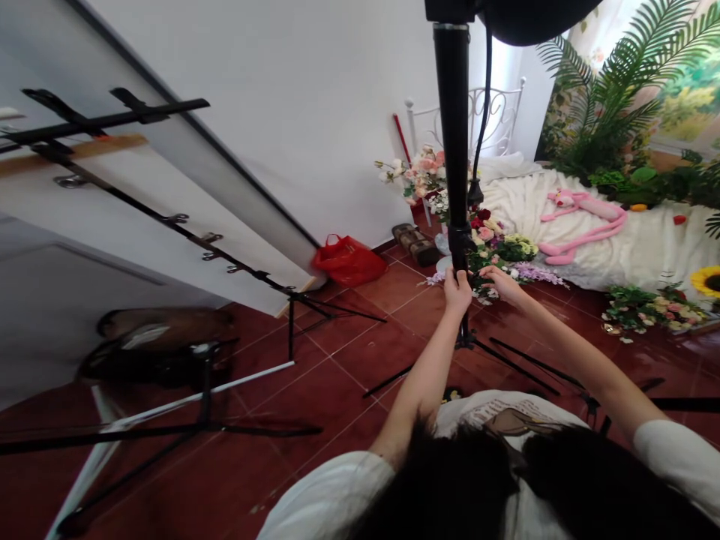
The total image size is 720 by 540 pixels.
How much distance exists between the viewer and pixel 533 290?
176.6 cm

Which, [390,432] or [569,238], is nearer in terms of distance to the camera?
[390,432]

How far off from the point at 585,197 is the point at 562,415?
6.723ft

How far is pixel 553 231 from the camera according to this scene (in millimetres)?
1395

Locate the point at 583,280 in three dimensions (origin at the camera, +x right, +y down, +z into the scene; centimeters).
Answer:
(154.5, 10.8, 129.9)

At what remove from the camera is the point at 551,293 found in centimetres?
156.1

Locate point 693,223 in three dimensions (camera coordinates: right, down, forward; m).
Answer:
(2.477, -0.512, 0.986)

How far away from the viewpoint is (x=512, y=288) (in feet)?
1.317

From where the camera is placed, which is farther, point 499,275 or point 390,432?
point 499,275

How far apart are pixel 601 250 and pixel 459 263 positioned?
1564mm

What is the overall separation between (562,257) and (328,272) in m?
1.818

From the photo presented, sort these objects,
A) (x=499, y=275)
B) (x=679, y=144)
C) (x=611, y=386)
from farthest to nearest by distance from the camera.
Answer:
(x=679, y=144), (x=499, y=275), (x=611, y=386)

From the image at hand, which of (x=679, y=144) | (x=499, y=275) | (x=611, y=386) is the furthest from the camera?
(x=679, y=144)

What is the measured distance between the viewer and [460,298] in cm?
43.5

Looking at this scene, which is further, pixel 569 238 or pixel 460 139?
pixel 569 238

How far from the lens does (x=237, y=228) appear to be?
1.250 metres

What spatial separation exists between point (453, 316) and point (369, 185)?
1753 millimetres

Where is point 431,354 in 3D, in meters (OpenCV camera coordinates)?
(0.105, 0.183, 0.386)

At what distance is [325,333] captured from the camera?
6.420ft

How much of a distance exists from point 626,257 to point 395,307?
1.705 meters

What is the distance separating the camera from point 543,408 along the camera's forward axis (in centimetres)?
33.1

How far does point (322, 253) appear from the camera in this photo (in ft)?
6.870

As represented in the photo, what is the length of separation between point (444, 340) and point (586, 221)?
6.296ft
